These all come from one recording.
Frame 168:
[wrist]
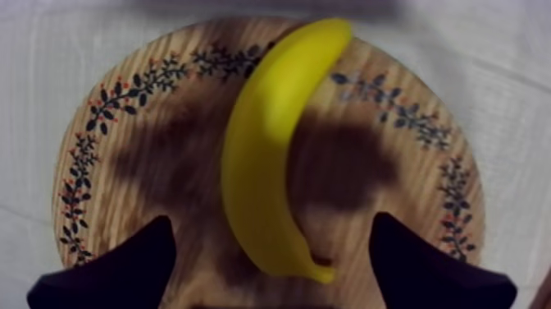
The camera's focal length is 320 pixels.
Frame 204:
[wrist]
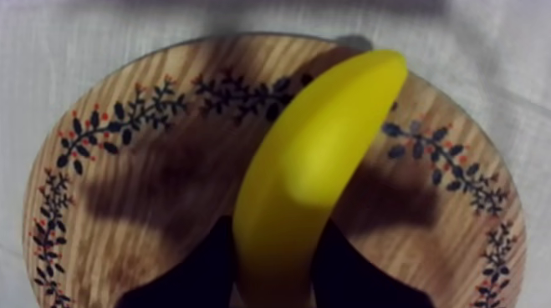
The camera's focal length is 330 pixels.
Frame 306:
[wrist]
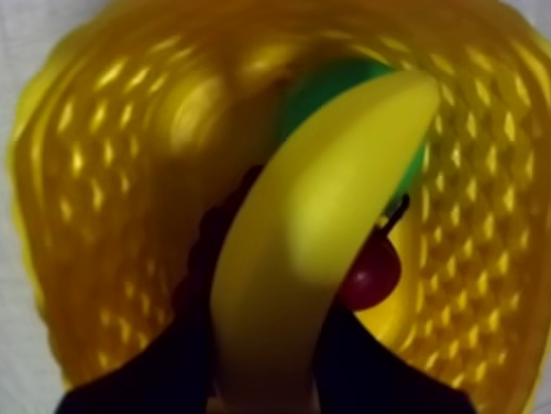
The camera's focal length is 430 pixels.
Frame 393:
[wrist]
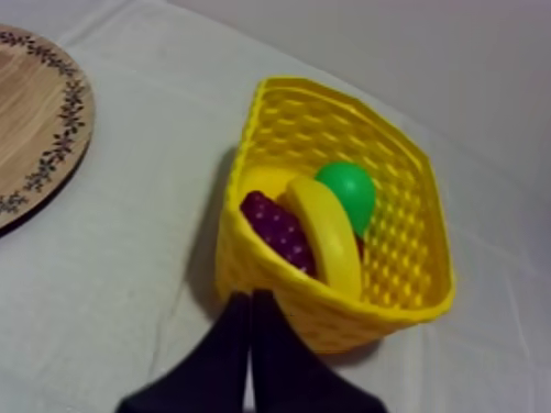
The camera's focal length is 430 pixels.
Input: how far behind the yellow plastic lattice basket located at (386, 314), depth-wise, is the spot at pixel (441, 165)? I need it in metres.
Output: 0.373 m
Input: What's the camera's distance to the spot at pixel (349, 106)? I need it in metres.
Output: 0.393 m
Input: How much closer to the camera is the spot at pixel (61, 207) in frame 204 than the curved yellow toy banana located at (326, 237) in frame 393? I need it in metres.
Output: 0.186 m
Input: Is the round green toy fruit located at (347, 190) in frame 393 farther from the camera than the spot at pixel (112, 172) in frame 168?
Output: Yes
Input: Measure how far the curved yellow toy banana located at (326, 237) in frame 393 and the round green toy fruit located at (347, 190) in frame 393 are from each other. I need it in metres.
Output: 0.076 m
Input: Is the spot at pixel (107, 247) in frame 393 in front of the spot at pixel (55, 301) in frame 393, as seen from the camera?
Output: No
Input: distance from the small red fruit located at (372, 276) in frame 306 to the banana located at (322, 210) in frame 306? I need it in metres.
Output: 0.111 m
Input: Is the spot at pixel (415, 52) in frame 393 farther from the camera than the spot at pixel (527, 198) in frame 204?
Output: Yes
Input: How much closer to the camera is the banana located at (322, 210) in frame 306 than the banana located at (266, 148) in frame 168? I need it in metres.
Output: 0.048 m
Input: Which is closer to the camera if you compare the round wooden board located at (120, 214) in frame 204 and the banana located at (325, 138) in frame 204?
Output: The banana
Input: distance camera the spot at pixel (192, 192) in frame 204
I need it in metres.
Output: 0.140 m
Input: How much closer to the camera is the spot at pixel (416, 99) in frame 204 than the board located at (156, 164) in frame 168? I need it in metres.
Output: 0.064 m
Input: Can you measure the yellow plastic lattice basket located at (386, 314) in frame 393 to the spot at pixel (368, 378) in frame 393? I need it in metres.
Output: 0.120 m
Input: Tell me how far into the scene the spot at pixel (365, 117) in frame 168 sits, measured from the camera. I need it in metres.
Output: 0.167 m
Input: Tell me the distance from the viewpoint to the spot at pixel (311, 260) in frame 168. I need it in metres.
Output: 0.181 m
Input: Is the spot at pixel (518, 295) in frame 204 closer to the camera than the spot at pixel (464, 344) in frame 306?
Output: Yes
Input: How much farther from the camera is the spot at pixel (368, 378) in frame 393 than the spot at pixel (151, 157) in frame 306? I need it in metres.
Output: 0.137 m
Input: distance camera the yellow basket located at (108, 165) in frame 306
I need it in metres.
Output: 0.153 m
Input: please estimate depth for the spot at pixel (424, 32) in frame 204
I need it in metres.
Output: 0.121 m
